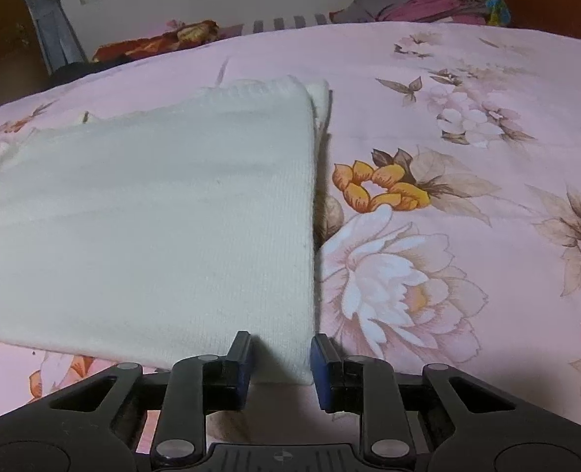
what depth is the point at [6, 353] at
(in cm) 16.9 cm
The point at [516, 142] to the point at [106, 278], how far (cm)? 33.6 cm
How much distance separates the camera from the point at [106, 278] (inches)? 8.0 in
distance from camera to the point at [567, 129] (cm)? 27.4 cm
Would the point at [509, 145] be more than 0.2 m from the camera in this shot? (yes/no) yes
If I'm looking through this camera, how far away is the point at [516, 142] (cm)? 26.8 cm
